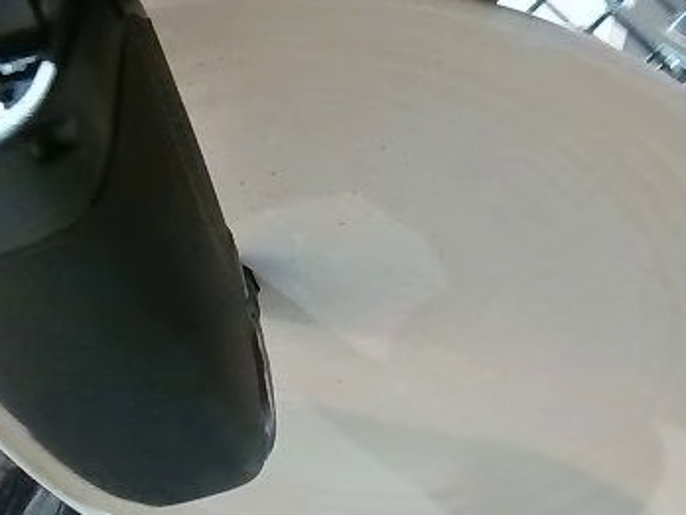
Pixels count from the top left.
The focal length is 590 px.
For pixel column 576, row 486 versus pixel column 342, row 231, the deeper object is pixel column 576, row 486.
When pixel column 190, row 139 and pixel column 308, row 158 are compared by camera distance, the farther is pixel column 308, row 158.
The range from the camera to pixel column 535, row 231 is 121 millimetres.
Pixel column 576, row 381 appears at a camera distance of 150 millimetres.
